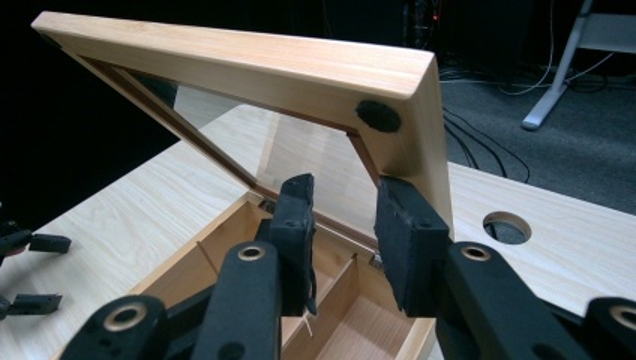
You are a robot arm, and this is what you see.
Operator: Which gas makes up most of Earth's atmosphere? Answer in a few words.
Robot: Nitrogen gas
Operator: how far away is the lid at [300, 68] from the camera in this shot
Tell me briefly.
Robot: Seen from the camera, the lid at [300, 68] lies at a depth of 7.6 centimetres.
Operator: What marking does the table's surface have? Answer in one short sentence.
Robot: It has a pale wood-grain pattern.
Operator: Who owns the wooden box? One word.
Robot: Unknown
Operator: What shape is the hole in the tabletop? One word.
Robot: Round
